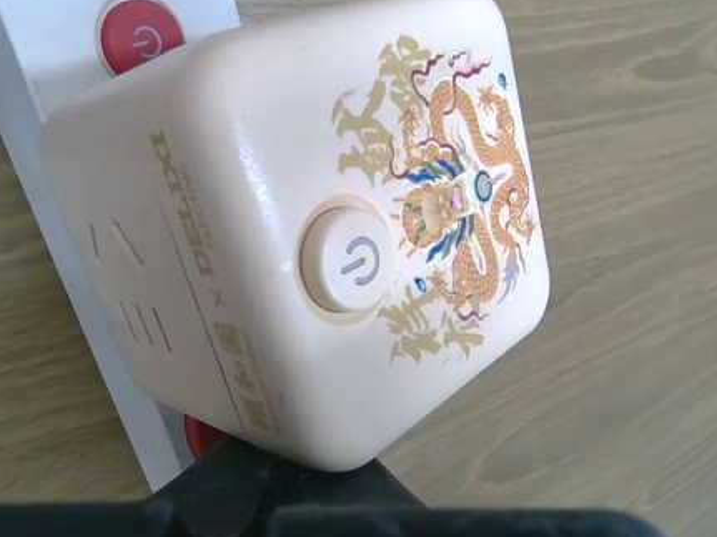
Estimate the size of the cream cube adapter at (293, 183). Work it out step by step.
True size ≈ 5.6 cm
Edge pixels: (258, 23), (357, 466)
Size in pixels = sqrt((357 - 258)^2 + (466 - 23)^2) = 454 px
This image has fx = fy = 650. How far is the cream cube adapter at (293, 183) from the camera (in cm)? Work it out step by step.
Distance from the camera = focal length * true size / size in pixels = 650 * 5.6 / 454 = 8.0 cm
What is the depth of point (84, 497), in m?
0.150
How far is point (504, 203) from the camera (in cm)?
9.7
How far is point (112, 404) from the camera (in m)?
0.147
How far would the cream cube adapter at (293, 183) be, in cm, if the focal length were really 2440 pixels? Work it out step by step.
Distance from the camera = focal length * true size / size in pixels = 2440 * 5.6 / 454 = 30.1 cm
